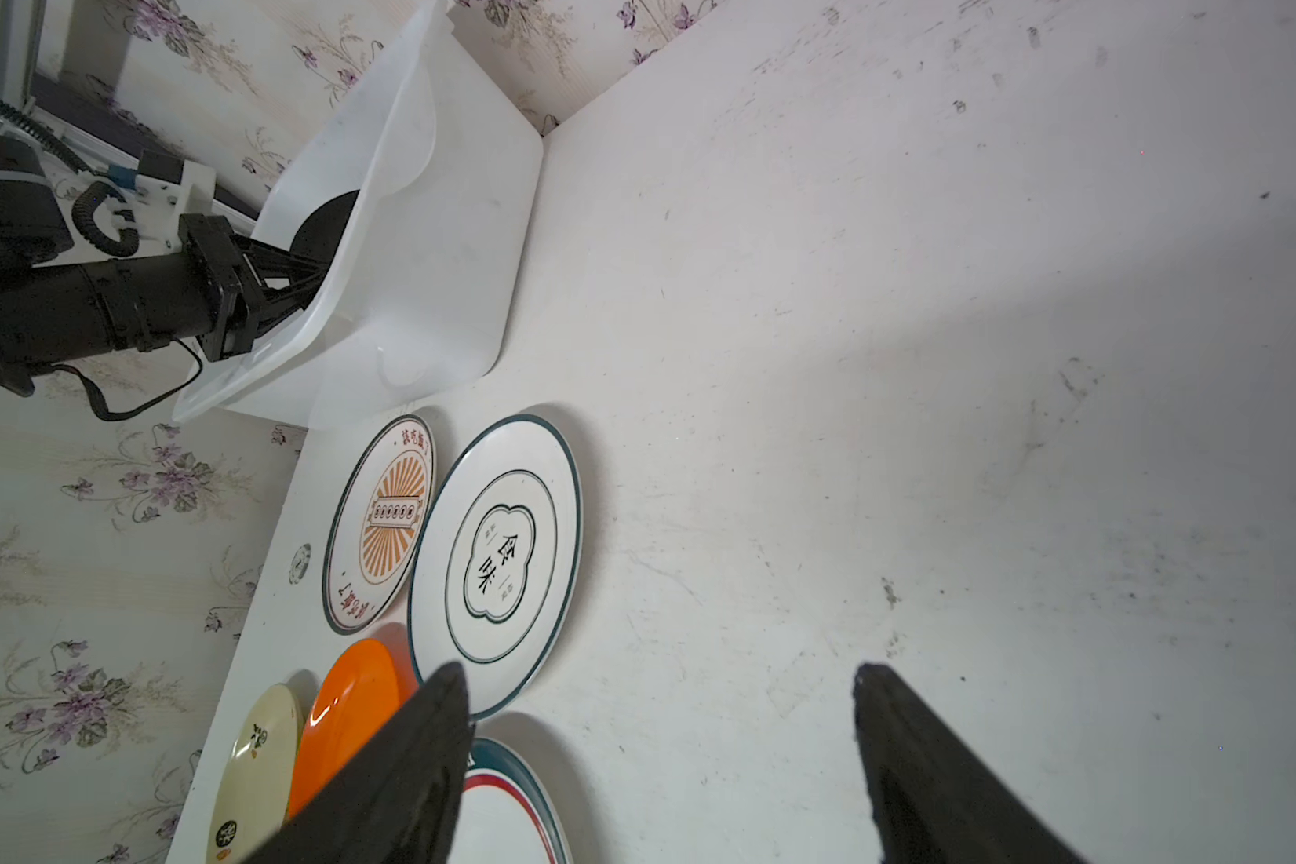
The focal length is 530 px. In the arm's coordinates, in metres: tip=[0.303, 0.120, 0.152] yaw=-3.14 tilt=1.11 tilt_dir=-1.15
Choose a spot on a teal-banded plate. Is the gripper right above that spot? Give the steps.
Teal-banded plate: pixel (507, 822)
Where the gripper would land: (898, 688)
Error right in the image ≈ -0.216 m
Error up in the image ≈ -0.060 m
Image right, in the arm's axes = (cos(yaw), sin(yaw)) = (cos(-3.14), sin(-3.14)) = (-1.000, -0.002)
Image up, in the arm's axes = (-sin(yaw), cos(yaw)) = (0.002, -1.000)
Move = error right × image right + error up × image up = -0.216 × (-1.000, -0.002) + (-0.060) × (0.002, -1.000) = (0.216, 0.060) m
Target = tip + move = (0.303, 0.120) + (0.216, 0.060) = (0.519, 0.180) m
Length of the move = √(0.216² + 0.060²) = 0.224 m
Lined up (within 0.02 m)? 0.224 ≥ 0.02, so no
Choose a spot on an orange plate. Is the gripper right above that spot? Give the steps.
Orange plate: pixel (361, 695)
Where the gripper would land: (898, 688)
Error right in the image ≈ -0.394 m
Error up in the image ≈ -0.003 m
Image right, in the arm's axes = (cos(yaw), sin(yaw)) = (cos(-3.14), sin(-3.14)) = (-1.000, -0.002)
Image up, in the arm's axes = (-sin(yaw), cos(yaw)) = (0.002, -1.000)
Move = error right × image right + error up × image up = -0.394 × (-1.000, -0.002) + (-0.003) × (0.002, -1.000) = (0.394, 0.004) m
Target = tip + move = (0.303, 0.120) + (0.394, 0.004) = (0.697, 0.124) m
Length of the move = √(0.394² + 0.004²) = 0.394 m
Lined up (within 0.02 m)? 0.394 ≥ 0.02, so no
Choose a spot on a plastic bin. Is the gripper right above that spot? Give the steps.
Plastic bin: pixel (429, 143)
Where the gripper would land: (898, 688)
Error right in the image ≈ -0.238 m
Error up in the image ≈ 0.347 m
Image right, in the arm's axes = (cos(yaw), sin(yaw)) = (cos(-3.14), sin(-3.14)) = (-1.000, -0.002)
Image up, in the arm's axes = (-sin(yaw), cos(yaw)) = (0.002, -1.000)
Move = error right × image right + error up × image up = -0.238 × (-1.000, -0.002) + 0.347 × (0.002, -1.000) = (0.239, -0.347) m
Target = tip + move = (0.303, 0.120) + (0.239, -0.347) = (0.542, -0.227) m
Length of the move = √(0.239² + (-0.347)²) = 0.421 m
Lined up (within 0.02 m)? 0.421 ≥ 0.02, so no
